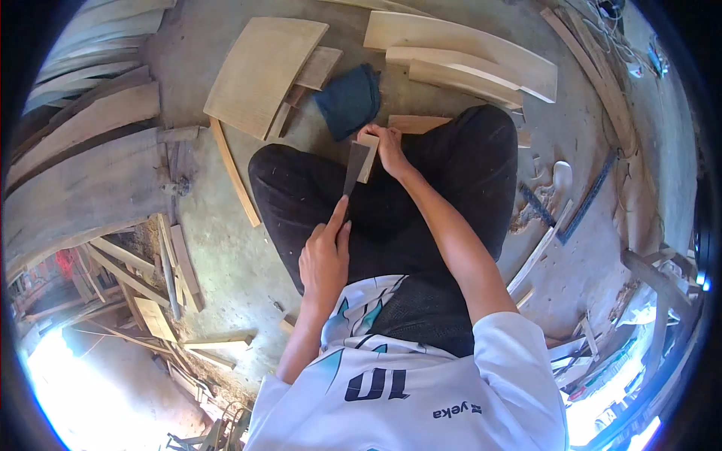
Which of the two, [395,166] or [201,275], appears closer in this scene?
[395,166]

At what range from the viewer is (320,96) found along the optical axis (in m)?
0.52

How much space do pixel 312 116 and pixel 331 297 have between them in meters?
0.46

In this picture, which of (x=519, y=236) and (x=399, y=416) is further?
(x=519, y=236)

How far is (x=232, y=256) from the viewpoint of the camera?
2.406ft

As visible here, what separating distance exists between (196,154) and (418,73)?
2.376ft

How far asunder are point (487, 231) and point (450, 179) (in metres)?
0.11

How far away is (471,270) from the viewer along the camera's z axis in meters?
0.28

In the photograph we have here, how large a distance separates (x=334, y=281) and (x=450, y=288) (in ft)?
0.59

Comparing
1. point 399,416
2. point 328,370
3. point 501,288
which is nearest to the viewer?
point 399,416

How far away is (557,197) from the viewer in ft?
1.68

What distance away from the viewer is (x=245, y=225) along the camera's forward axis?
0.69 m

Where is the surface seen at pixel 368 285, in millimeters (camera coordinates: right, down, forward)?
(18, 98, 403)

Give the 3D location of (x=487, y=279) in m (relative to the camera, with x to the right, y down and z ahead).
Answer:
(0.164, 0.062, 0.259)

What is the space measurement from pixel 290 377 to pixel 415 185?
0.40 m

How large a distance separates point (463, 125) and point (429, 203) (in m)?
0.17

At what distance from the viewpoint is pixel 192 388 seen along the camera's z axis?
1263 mm

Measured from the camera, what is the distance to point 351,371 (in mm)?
296

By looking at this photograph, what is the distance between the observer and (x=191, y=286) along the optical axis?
833mm

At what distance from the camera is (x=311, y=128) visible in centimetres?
56.6

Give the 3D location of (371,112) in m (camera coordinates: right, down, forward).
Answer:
(0.031, -0.292, 0.523)

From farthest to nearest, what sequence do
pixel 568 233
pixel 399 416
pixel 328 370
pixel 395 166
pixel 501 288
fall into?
pixel 568 233
pixel 395 166
pixel 328 370
pixel 501 288
pixel 399 416
